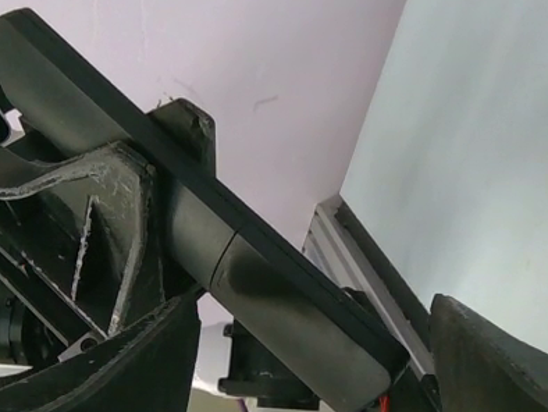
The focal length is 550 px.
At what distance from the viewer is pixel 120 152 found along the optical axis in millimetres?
152

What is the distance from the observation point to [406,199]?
548 mm

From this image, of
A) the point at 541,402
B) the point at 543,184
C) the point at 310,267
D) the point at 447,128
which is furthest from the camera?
the point at 447,128

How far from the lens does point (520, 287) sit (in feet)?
1.191

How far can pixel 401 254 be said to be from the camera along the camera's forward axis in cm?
53.6

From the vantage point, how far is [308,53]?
2.230 ft

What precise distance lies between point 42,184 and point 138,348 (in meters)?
0.096

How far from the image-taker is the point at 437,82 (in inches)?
21.10

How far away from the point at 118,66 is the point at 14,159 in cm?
48.1

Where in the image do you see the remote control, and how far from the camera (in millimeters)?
[214, 234], 150 millimeters

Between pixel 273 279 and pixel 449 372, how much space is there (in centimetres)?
5.1

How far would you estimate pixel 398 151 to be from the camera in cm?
58.8

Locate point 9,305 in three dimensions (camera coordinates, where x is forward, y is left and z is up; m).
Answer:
(0.257, 0.122, -0.046)

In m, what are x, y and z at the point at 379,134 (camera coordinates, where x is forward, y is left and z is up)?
(0.648, -0.126, 0.085)

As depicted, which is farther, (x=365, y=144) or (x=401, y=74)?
(x=365, y=144)

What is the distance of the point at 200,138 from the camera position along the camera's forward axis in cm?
15.3

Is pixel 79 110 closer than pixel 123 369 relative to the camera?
No

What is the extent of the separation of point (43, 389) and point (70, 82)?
10.0 cm
